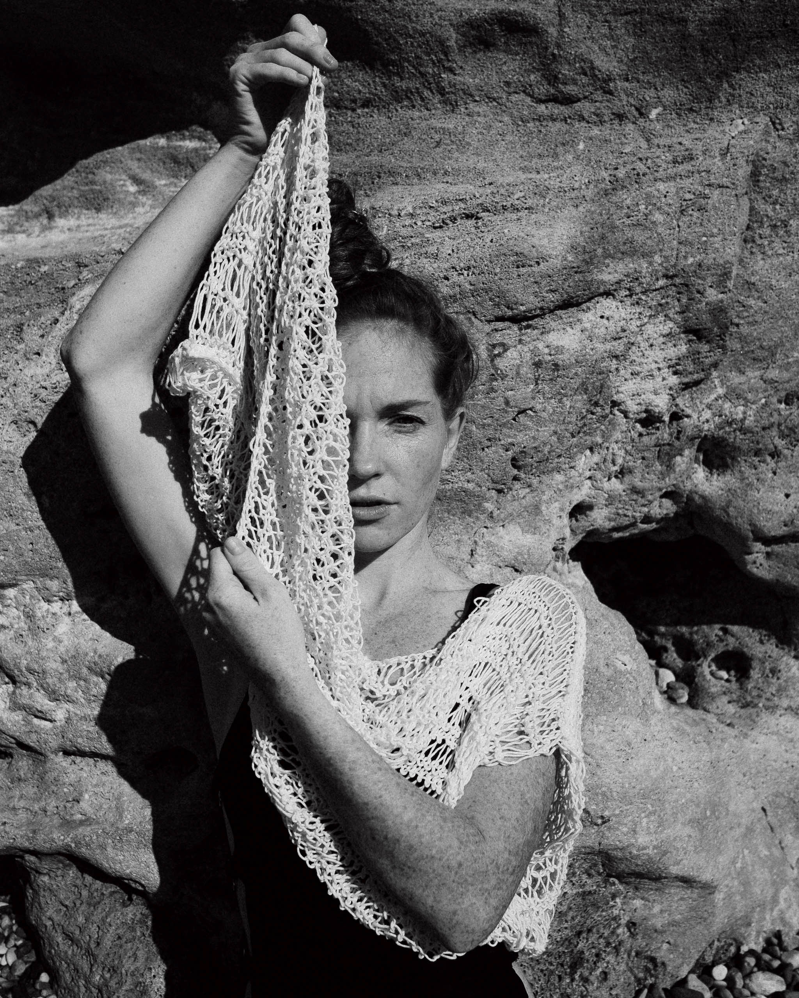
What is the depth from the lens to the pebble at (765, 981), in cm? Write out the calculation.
Edge pixels: (745, 982), (786, 984)
Actual size parallel to the image plane ≈ 5.9 cm
Size in pixels = sqrt((786 - 745)^2 + (984 - 982)^2) = 41 px
Focal length ≈ 890 px
Depth = focal length * actual size / size in pixels = 890 * 5.9 / 41 = 128.1 cm
